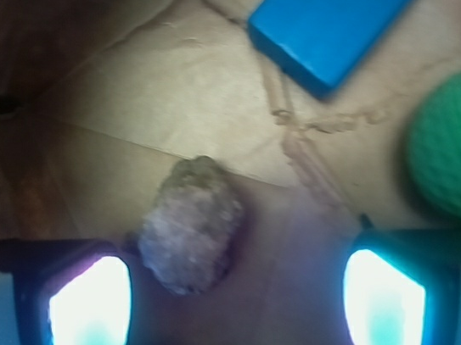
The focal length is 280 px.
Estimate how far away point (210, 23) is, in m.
0.090
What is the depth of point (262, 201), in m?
0.089
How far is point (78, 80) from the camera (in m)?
0.099
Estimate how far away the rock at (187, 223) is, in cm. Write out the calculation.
Actual size ≈ 2.1 cm
Opposite edges: (151, 210), (230, 239)
Apparent size = √((230 - 151)² + (239 - 210)²) = 84 px
Distance from the camera = focal length · actual size / apparent size = 280 · 2.1 / 84 = 7.0 cm
